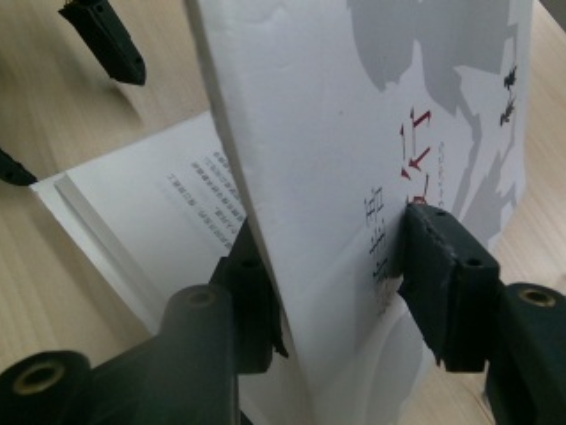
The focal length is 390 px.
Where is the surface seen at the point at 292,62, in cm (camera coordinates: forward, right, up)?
(6.1, 0.2, 2.4)

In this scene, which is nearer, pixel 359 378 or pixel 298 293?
pixel 298 293

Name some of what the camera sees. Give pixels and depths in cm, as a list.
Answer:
- cover (363, 107): 7.7 cm

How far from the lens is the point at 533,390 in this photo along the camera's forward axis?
2.00 inches

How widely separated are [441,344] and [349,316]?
21 mm

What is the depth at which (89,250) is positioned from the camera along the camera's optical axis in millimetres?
179

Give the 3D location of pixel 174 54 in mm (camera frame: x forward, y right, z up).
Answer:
(240, -66, 97)

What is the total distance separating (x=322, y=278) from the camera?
7.8 cm

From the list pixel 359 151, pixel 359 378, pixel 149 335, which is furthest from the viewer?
pixel 149 335

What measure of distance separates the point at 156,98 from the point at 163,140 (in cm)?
3.1

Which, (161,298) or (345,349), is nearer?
(345,349)

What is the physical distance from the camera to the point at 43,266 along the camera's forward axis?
17.2cm

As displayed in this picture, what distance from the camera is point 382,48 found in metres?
0.079

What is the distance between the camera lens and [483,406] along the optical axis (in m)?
0.201

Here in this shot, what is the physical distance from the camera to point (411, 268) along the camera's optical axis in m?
0.096

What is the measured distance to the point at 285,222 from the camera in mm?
66

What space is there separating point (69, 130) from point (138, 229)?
6.4 centimetres
